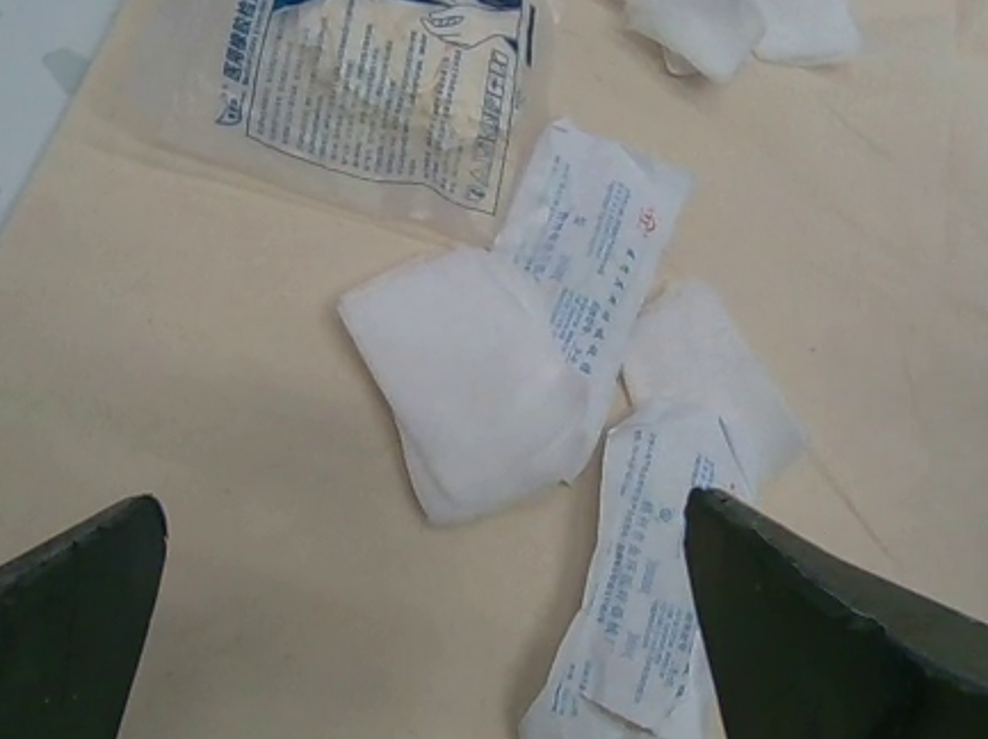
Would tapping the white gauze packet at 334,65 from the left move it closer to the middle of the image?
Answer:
yes
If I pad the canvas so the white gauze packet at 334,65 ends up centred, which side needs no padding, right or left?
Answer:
right
